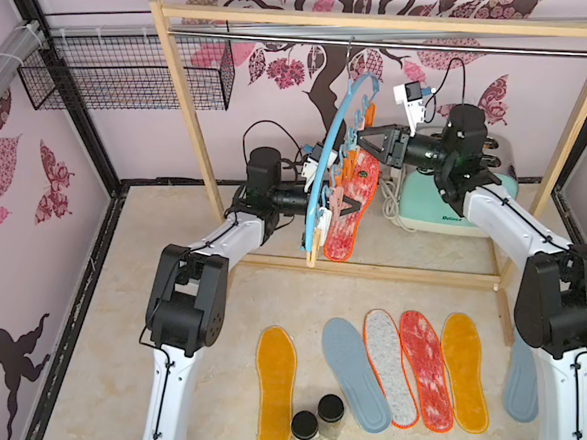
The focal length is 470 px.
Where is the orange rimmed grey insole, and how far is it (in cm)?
(381, 332), 95.6 cm
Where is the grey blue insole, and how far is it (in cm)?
(342, 339), 95.4 cm
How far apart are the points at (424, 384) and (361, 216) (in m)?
0.342
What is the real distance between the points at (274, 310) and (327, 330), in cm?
12.0
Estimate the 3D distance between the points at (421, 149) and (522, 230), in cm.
23.9
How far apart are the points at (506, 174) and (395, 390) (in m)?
0.514
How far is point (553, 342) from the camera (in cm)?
59.5
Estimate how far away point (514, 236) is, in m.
0.645
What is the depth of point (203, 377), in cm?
90.9
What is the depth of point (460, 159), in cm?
76.7
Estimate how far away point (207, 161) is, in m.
0.840
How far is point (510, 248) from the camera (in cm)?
66.0
